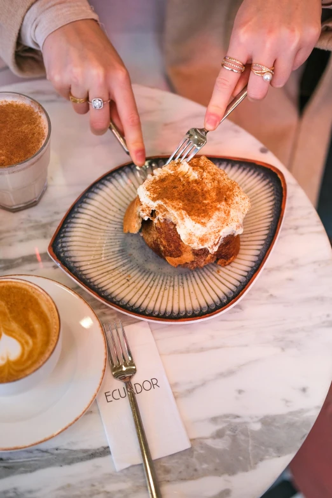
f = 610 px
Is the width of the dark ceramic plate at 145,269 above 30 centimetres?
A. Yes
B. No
B
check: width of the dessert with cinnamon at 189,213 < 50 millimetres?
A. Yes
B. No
B
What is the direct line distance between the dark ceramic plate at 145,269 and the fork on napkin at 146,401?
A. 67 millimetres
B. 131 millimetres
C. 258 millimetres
B
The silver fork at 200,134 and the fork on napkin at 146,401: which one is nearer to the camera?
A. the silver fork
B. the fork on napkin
B
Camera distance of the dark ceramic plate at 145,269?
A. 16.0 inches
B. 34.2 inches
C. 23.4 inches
C
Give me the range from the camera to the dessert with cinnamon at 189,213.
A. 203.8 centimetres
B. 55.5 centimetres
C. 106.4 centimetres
B
